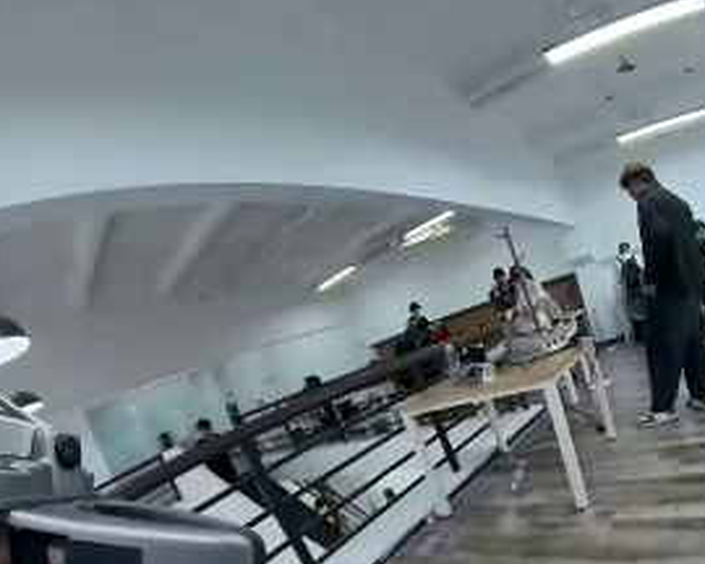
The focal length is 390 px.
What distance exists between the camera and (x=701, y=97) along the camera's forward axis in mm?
4405

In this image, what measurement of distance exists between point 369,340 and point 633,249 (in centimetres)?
481.0

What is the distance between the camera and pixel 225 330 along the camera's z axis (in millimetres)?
7716

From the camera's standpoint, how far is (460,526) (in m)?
1.880

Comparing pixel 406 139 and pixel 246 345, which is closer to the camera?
pixel 406 139

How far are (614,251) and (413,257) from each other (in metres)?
3.491

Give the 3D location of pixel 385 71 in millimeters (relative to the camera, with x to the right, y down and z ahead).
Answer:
(179, -1860, 3661)

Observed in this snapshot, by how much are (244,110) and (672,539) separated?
122.36 inches

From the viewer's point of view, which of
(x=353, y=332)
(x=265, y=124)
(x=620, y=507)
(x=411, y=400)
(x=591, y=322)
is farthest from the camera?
(x=353, y=332)

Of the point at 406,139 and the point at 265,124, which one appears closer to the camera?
the point at 265,124

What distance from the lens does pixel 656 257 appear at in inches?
80.44

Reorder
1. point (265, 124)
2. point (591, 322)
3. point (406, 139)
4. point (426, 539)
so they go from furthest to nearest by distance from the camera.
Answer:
1. point (591, 322)
2. point (406, 139)
3. point (265, 124)
4. point (426, 539)

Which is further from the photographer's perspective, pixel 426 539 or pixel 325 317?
pixel 325 317

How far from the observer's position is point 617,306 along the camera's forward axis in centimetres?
557.2

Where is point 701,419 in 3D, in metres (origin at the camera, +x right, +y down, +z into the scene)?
(2.229, 0.763, 1.785)

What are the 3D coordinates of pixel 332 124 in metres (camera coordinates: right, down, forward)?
(-0.172, -1.090, 2.976)

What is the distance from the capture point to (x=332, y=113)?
301.4cm

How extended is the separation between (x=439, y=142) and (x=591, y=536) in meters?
3.614

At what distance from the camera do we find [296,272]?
25.473 ft

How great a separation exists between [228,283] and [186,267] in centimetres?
98.7

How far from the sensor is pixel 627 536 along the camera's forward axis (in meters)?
1.104

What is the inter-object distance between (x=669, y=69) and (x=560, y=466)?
517.2 cm

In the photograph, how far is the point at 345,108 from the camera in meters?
3.126
